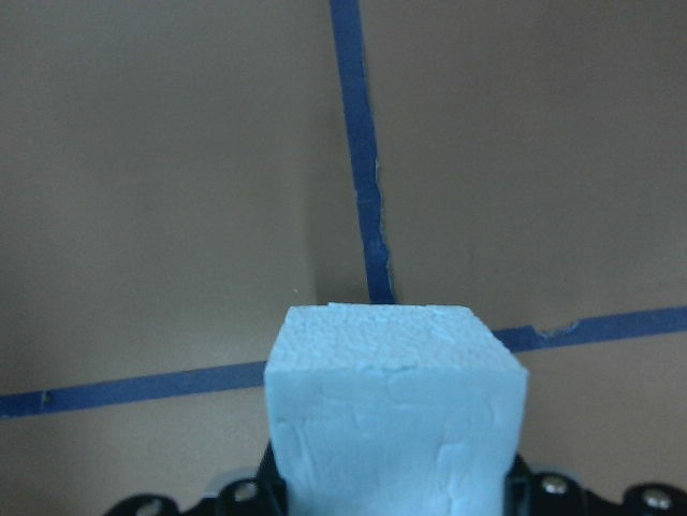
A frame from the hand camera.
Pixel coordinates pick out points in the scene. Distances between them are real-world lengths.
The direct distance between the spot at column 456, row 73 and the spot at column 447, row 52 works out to 0.8 centimeters.
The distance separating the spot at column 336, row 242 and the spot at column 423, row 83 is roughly 6.4 centimeters.
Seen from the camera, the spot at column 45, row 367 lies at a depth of 19.7 centimeters.
